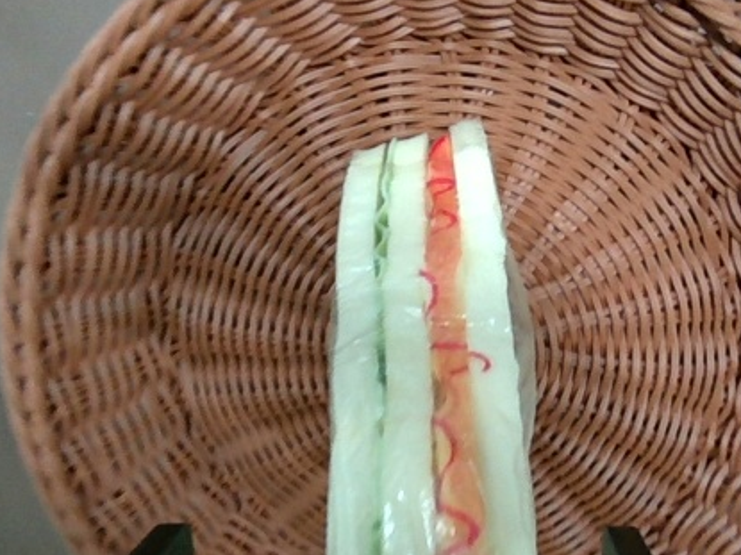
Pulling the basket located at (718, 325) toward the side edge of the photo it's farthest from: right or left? left
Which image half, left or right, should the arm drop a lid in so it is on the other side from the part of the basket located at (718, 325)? left
